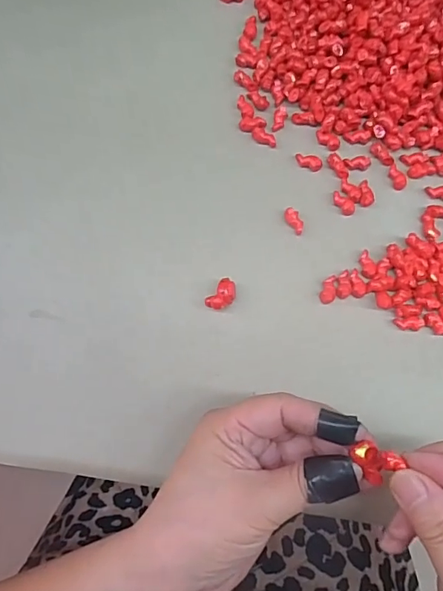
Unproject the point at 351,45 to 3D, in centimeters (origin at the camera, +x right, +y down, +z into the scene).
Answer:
(8.9, -17.0, 31.7)

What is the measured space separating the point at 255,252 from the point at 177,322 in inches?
2.69

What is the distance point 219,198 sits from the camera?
1.037 ft

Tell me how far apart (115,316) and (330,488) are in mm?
159

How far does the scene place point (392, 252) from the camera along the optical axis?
0.294 meters

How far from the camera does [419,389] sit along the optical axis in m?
0.287

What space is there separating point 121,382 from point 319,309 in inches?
5.14

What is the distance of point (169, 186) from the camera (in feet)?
1.053

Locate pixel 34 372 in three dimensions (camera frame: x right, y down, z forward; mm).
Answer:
(-111, 46, 278)

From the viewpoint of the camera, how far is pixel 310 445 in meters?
0.248

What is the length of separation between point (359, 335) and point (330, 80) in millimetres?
175

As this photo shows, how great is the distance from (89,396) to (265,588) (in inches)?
7.84

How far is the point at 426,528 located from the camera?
0.648ft

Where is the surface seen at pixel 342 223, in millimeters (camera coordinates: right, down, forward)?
(80, -48, 309)

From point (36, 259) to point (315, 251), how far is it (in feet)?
0.592

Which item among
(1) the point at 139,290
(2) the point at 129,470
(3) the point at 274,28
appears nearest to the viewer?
(2) the point at 129,470

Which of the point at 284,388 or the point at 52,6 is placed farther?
the point at 52,6

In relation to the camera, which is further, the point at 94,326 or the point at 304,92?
the point at 304,92

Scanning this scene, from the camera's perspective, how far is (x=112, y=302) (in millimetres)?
296

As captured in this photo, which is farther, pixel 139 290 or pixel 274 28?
pixel 274 28

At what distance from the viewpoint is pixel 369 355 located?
29.0cm

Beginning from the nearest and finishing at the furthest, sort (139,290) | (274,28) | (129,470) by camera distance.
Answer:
1. (129,470)
2. (139,290)
3. (274,28)

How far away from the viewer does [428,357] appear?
291 mm
